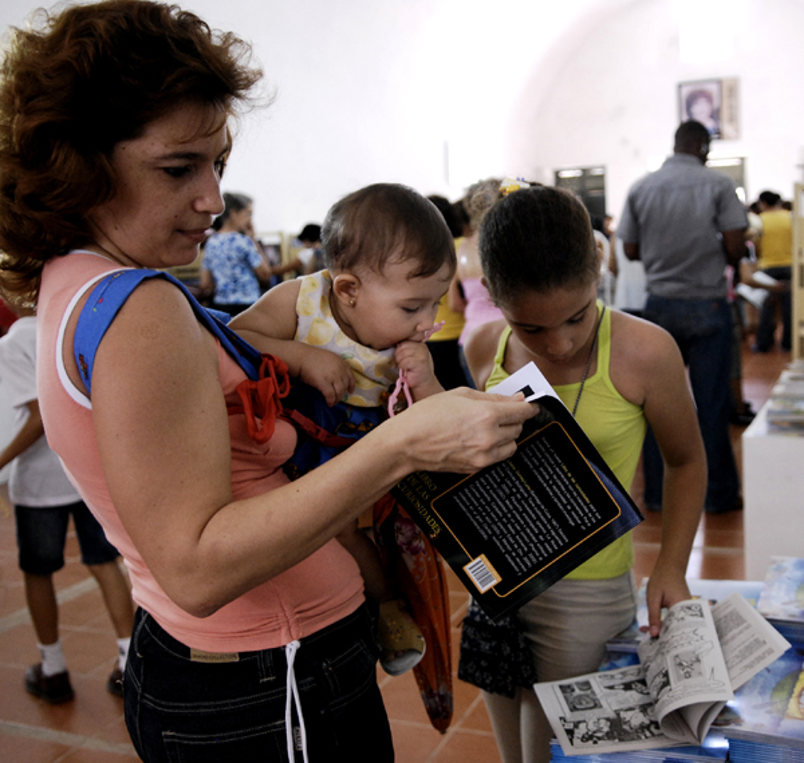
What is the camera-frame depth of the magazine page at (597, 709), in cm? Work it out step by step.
Edge pixels: (535, 685), (678, 744)
Actual size across the view ≈ 24.9 cm
Size in pixels = √((678 − 535)² + (744 − 685)²) = 155 px
Focal length ≈ 800 px
Depth = focal length × actual size / size in pixels = 800 × 24.9 / 155 = 128.5 cm
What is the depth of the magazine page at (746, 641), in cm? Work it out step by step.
Edge pixels: (713, 606), (762, 669)
Actual size across the view ≈ 12.8 cm
Size in pixels = √((762 − 713)² + (669 − 606)²) = 80 px
Depth = focal length × actual size / size in pixels = 800 × 12.8 / 80 = 128.0 cm
